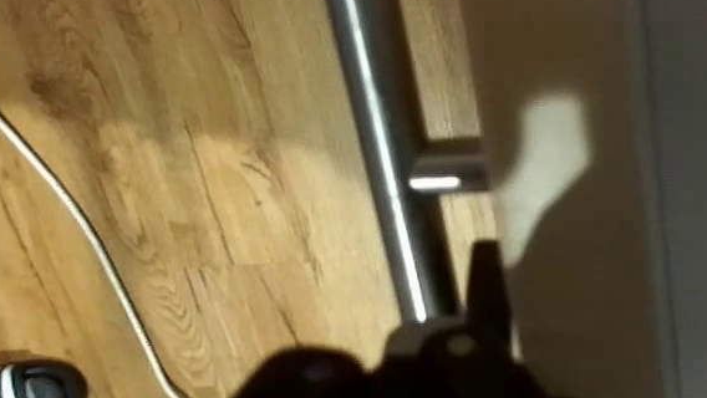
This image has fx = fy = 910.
| point <224, 50> or point <686, 112> in front | point <686, 112> |
| depth offset point <98, 72> relative to point <574, 290> (centimetres) | 97 |
| which nearer point <303, 233> vs point <9, 266> | point <303, 233> |
| point <95, 197> depth estimate (centimetres) | 119 |
